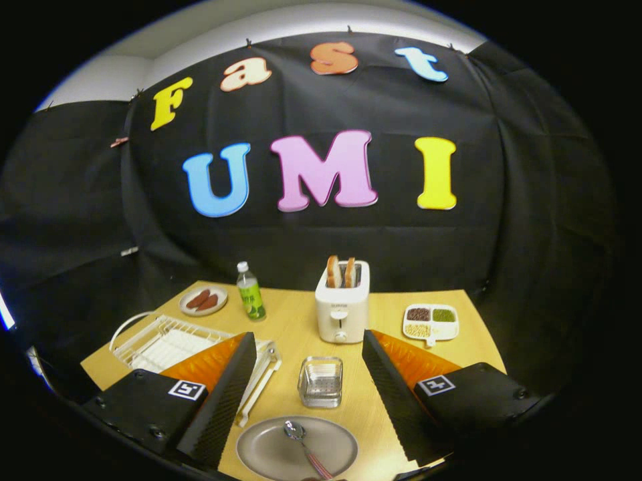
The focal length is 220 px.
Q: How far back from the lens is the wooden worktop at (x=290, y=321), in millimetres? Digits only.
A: 607
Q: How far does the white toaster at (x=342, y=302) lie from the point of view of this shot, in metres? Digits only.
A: 0.436
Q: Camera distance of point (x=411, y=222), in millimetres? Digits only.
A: 715
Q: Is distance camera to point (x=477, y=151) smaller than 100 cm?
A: Yes
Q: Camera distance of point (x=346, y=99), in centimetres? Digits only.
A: 61.4
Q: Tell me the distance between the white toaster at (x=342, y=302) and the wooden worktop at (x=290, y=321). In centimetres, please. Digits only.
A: 25.2
